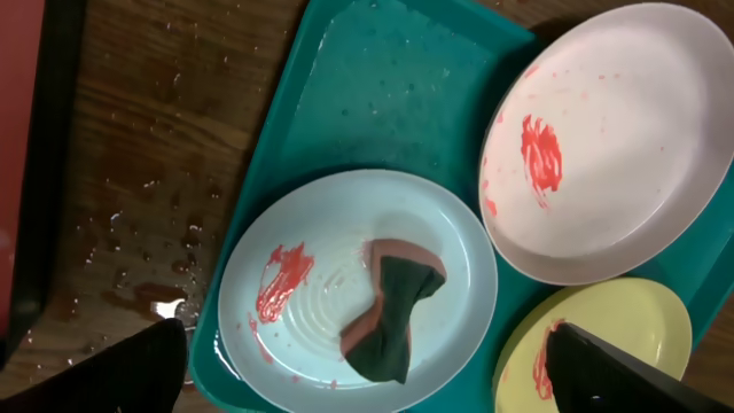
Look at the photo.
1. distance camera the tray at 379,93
229 millimetres
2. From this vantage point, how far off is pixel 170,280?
237 millimetres
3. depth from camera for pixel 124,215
220 millimetres
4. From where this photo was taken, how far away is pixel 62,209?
213 millimetres
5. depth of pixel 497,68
239 millimetres
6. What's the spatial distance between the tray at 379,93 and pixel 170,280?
177 millimetres
